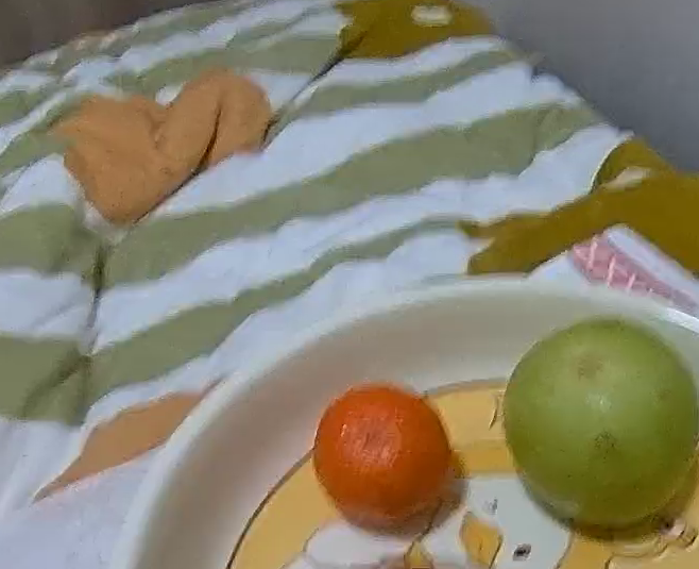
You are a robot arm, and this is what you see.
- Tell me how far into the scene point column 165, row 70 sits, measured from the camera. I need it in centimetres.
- around 93.4 centimetres
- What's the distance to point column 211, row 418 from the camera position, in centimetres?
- around 20.8 centimetres
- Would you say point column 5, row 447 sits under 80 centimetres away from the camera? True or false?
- true
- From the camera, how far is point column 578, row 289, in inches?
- around 9.1 inches
